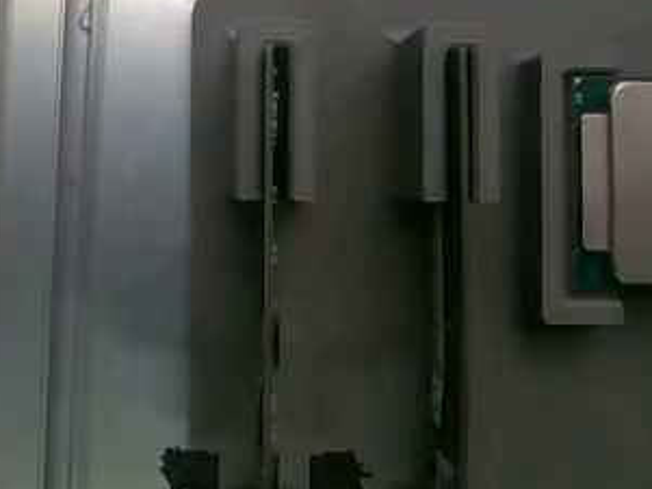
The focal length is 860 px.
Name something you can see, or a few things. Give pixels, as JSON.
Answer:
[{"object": "edge-on ram", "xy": [276, 260]}]

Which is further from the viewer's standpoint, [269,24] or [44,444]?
[44,444]

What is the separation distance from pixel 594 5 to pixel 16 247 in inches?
5.56

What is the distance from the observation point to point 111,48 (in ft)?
0.605

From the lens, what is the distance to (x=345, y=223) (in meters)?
0.189

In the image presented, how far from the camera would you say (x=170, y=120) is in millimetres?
187

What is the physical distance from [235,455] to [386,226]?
0.197 ft

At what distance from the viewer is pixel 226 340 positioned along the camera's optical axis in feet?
0.619

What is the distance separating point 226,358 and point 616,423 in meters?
0.088

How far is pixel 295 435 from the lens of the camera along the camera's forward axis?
0.190 m

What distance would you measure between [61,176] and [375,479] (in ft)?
0.315

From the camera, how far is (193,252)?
0.615 feet

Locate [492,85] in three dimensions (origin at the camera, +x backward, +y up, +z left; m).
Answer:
(-0.169, 0.031, -0.032)

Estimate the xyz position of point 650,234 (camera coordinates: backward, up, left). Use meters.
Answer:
(-0.186, 0.002, -0.067)

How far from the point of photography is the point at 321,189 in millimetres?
188

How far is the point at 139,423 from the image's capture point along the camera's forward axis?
19.1 centimetres

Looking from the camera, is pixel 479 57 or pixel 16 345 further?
pixel 16 345
